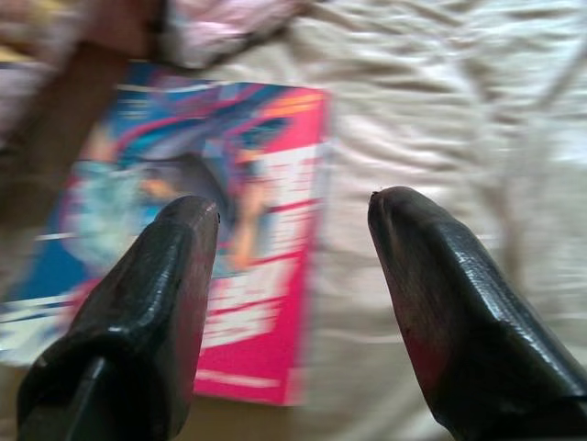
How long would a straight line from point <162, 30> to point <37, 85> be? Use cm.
10.6 centimetres
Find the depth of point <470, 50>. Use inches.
11.9 inches
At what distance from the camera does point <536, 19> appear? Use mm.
316 millimetres
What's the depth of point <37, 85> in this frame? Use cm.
19.5 centimetres
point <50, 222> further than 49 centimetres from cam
no
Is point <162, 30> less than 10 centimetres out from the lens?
no
